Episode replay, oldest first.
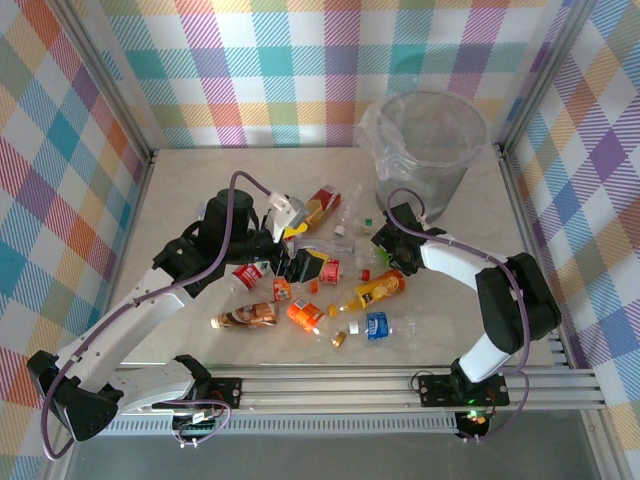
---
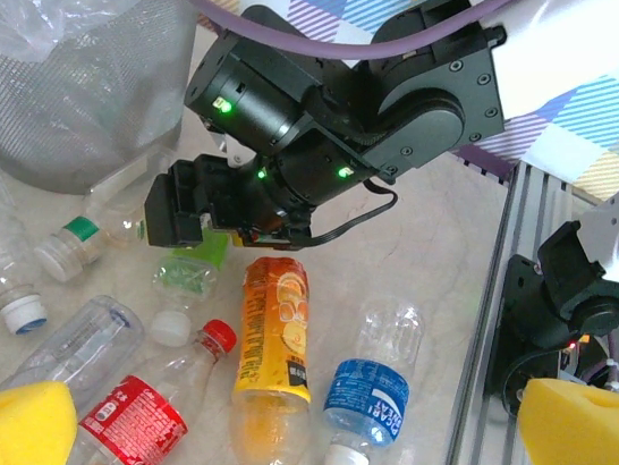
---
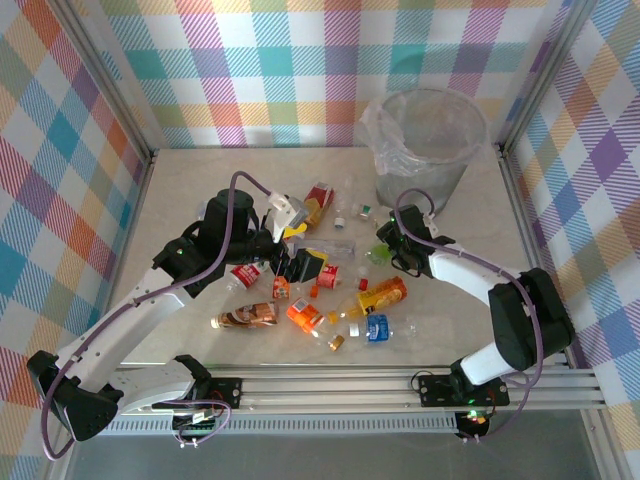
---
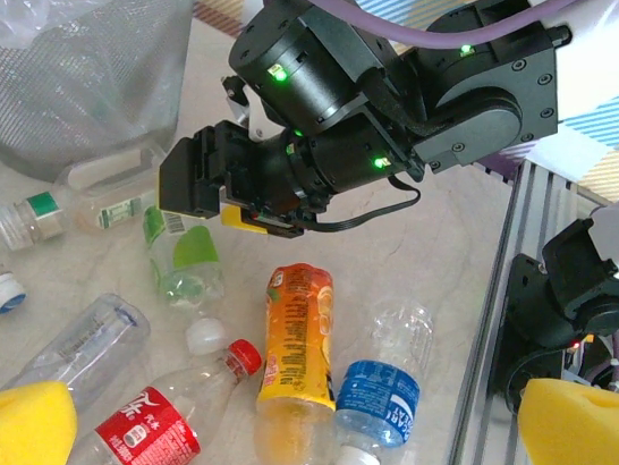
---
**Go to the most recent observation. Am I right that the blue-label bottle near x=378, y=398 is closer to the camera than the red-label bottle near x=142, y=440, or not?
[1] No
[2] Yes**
1

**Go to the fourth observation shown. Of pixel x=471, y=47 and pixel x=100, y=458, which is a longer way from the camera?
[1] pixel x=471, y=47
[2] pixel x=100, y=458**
2

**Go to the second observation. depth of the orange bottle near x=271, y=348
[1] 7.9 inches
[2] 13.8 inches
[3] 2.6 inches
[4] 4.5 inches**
2

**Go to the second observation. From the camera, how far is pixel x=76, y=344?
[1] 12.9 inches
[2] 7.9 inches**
1

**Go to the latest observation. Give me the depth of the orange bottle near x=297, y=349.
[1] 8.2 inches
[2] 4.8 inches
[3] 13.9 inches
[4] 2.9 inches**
3

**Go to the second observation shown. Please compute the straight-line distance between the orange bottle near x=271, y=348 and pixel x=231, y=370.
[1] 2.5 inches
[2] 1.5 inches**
1

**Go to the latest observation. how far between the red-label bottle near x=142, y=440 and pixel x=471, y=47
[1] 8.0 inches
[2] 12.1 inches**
2

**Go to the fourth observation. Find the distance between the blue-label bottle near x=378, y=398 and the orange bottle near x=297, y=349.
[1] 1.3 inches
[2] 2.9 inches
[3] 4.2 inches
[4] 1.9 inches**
2

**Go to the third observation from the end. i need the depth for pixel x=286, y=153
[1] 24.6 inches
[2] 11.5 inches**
2

